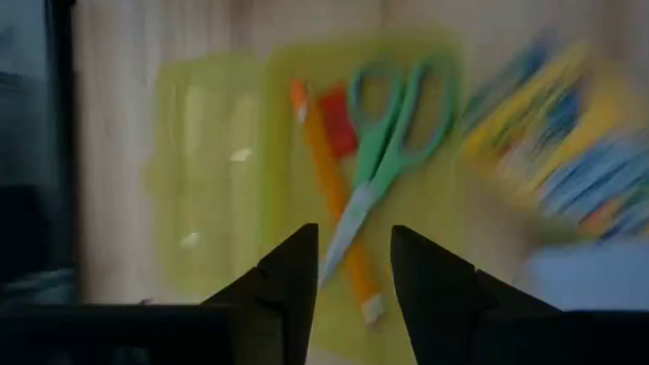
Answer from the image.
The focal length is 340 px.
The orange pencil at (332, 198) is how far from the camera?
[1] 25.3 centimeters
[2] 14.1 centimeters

[1] 25.3 centimeters

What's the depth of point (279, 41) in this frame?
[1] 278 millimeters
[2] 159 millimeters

[1] 278 millimeters

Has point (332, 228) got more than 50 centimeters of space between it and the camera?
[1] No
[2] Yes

[1] No

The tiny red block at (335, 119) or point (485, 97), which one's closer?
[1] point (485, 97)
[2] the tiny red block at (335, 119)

[1] point (485, 97)

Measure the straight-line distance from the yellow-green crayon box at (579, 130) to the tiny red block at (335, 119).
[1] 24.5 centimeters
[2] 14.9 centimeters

[2] 14.9 centimeters

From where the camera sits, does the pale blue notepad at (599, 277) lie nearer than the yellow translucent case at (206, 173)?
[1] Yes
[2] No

[1] Yes

